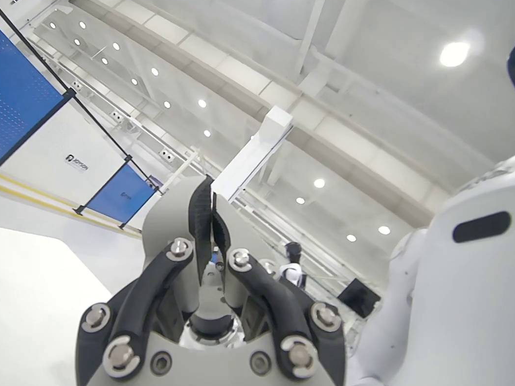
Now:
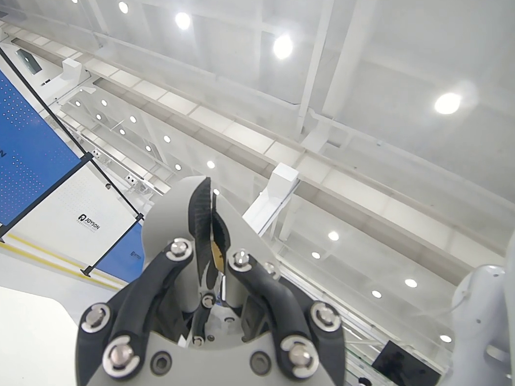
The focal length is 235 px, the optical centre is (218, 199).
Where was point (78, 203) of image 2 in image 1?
[64, 142]
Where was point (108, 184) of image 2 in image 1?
[93, 123]
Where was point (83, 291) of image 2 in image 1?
[76, 229]
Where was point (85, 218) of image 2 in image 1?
[72, 158]
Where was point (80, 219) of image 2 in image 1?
[68, 159]
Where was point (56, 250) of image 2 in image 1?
[46, 190]
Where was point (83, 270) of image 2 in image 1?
[75, 210]
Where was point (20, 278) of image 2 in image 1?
[15, 217]
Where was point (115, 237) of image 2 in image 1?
[105, 177]
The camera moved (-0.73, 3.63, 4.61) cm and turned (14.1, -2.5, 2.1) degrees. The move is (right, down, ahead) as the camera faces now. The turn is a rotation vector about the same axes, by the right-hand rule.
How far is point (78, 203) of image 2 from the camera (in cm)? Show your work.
In image 1: (64, 142)
Lens distortion: small
Without the rotation = (64, 142) rotated by (-14.1, 2.5, -2.1) degrees = (81, 207)
Disparity in y = 207 - 203 = 4 px, too small to triangulate
Estimated depth ≈ 262.7 cm
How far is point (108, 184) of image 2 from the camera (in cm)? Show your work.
In image 1: (93, 123)
Lens distortion: small
Without the rotation = (93, 123) rotated by (-14.1, 2.5, -2.1) degrees = (109, 188)
Disparity in y = 188 - 184 = 4 px, too small to triangulate
Estimated depth ≈ 283.9 cm
